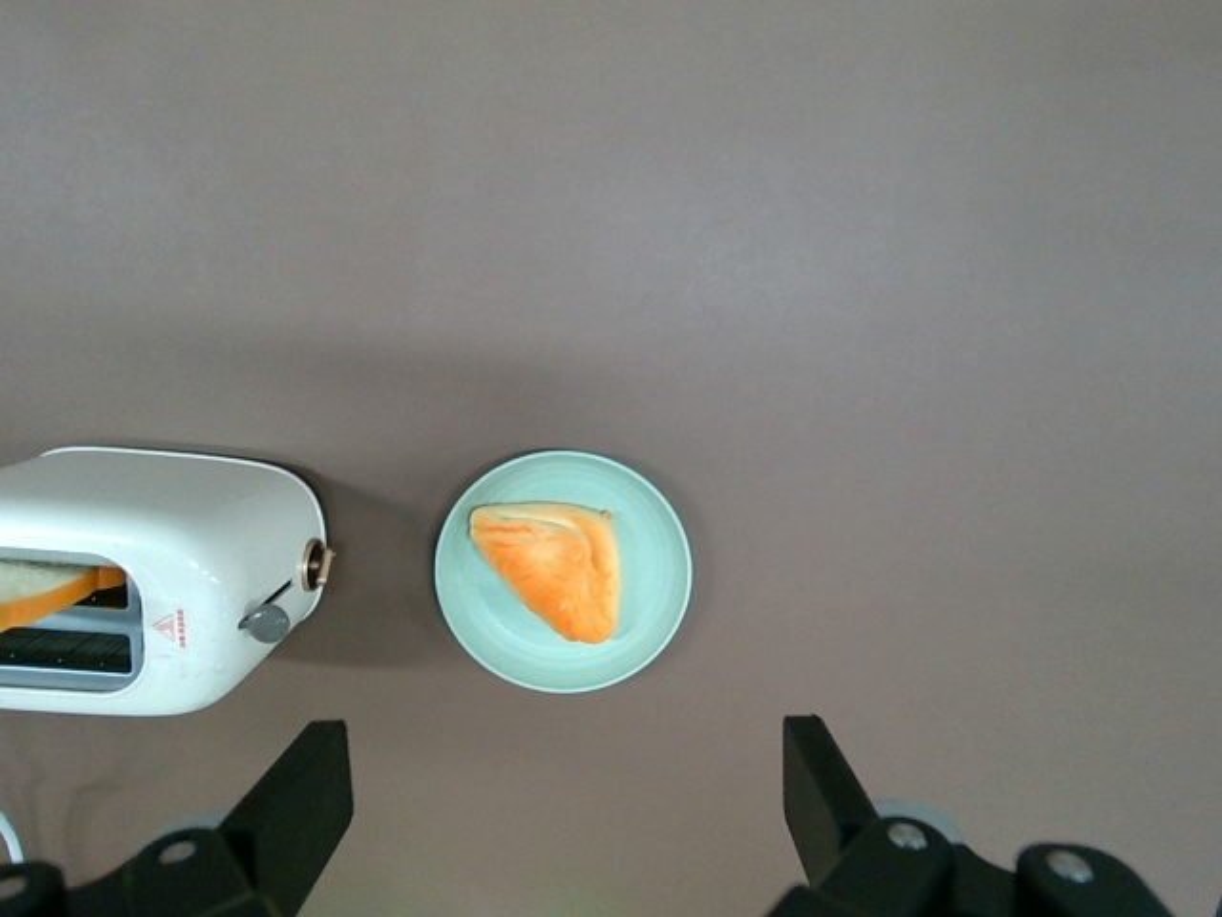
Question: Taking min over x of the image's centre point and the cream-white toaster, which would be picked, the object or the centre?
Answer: The object.

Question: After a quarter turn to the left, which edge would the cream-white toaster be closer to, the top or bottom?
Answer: Bottom.

